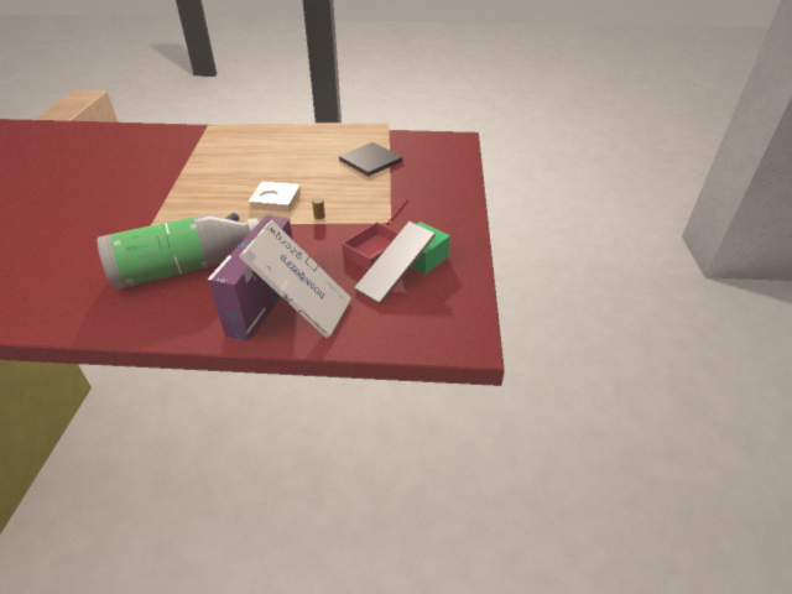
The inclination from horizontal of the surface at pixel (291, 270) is 46°.
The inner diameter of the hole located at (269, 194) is 30 millimeters.
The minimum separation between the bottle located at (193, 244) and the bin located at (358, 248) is 109 millimeters.
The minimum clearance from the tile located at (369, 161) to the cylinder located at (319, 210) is 134 millimeters.
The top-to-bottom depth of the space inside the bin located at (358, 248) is 21 millimeters.
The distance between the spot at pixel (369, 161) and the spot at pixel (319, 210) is 183 millimeters.
